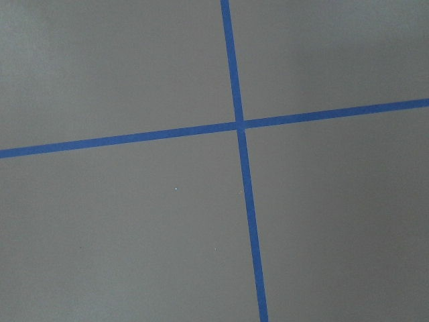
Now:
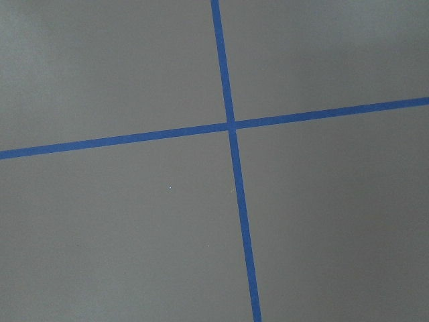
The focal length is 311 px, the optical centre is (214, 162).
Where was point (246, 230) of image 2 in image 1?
[254, 233]
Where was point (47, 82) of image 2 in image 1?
[49, 79]
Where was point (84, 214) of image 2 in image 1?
[87, 215]
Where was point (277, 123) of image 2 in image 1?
[287, 122]
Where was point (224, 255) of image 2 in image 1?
[231, 258]
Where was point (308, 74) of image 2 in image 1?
[319, 71]
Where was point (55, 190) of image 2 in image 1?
[58, 190]
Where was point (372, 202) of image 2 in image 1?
[384, 204]
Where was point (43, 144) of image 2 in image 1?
[45, 143]
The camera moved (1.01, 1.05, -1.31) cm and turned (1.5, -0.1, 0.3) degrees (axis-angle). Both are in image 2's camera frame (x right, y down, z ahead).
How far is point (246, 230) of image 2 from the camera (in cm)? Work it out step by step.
Match in image 1: (254, 233)
Lens distortion: small
Without the rotation = (254, 233) rotated by (-1.5, 0.1, -0.3) degrees = (255, 241)
Parallax in y = 241 − 230 = 11 px
Pixels from centre = 241 − 162 = 79 px
Depth = (focal length × move down − pixels from centre × move ahead) / parallax = (311 × 1.05 − 79 × (-1.31)) / 11 = (326.55 − (-103.49)) / 11 = 430.04 / 11 = 39.1 cm
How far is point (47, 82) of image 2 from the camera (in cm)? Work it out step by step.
Match in image 1: (49, 79)
Lens distortion: small
Without the rotation = (49, 79) rotated by (-1.5, 0.1, -0.3) degrees = (50, 89)
Parallax in y = 89 − 82 = 7 px, too small to triangulate
Depth by eye ≈ 39.7 cm
